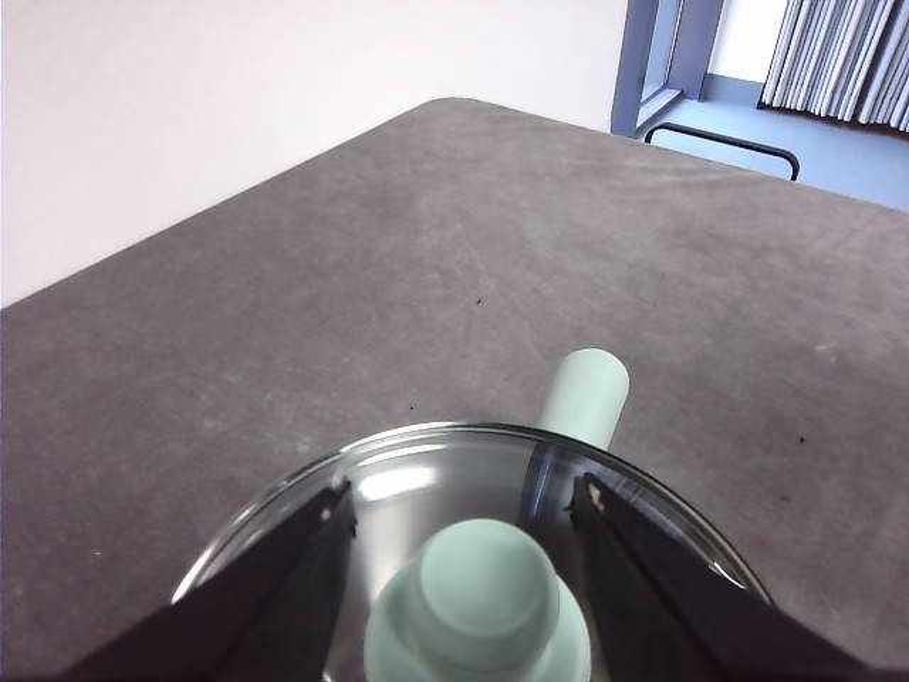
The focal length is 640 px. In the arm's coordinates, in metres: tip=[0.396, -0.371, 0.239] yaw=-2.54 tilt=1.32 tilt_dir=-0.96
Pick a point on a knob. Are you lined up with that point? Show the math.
Knob: at (475, 604)
Where the gripper would land if it went straight down: (473, 553)
Offset right in the picture ≈ 0.000 m
Offset up in the picture ≈ -0.010 m
Picture right, in the arm's axes = (cos(yaw), sin(yaw)) = (cos(-2.54), sin(-2.54)) = (-0.824, -0.566)
Picture up, in the arm's axes = (-sin(yaw), cos(yaw)) = (0.566, -0.824)
Move = offset right × picture right + offset up × picture up = 0.000 × (-0.824, -0.566) + (-0.010) × (0.566, -0.824) = (-0.006, 0.008) m
New position = tip + move = (0.396, -0.371) + (-0.006, 0.008) = (0.390, -0.363) m
Length of the move = √((-0.006)² + 0.008²) = 0.010 m
Lined up (within 0.02 m)? 0.010 < 0.02, so yes
